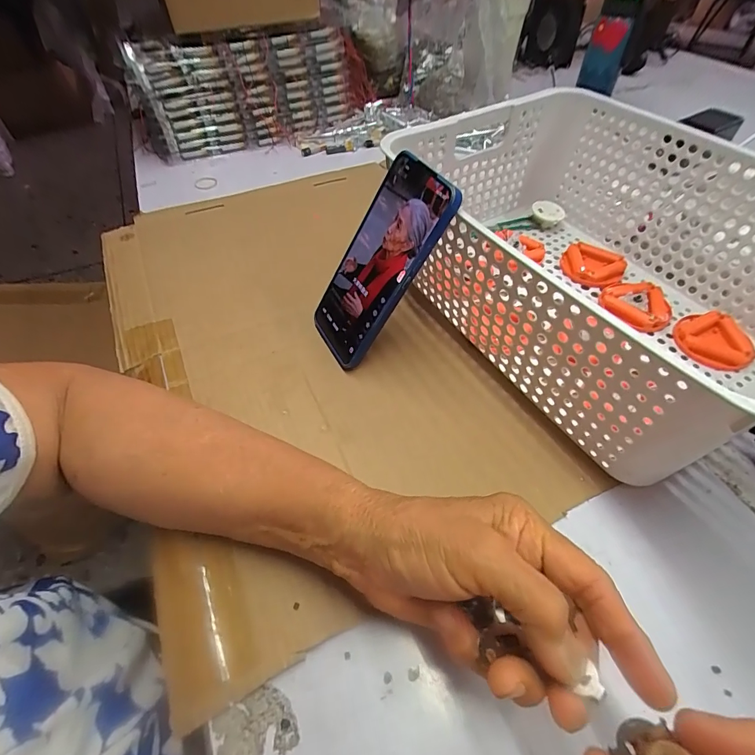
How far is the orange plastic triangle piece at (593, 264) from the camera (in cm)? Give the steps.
Edges: (561, 256), (622, 277)
Actual size parallel to the image plane ~ 7.0 cm
Apparent size = sqrt((622 - 561)**2 + (277 - 256)**2) = 65 px
Focal length ~ 400 px
Distance = focal length * actual size / apparent size = 400 * 7.0 / 65 = 43.1 cm
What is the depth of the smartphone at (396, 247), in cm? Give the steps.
Edges: (435, 171), (325, 344)
Actual size parallel to the image plane ~ 16.8 cm
Apparent size = sqrt((435 - 325)**2 + (344 - 171)**2) = 205 px
Distance = focal length * actual size / apparent size = 400 * 16.8 / 205 = 32.8 cm
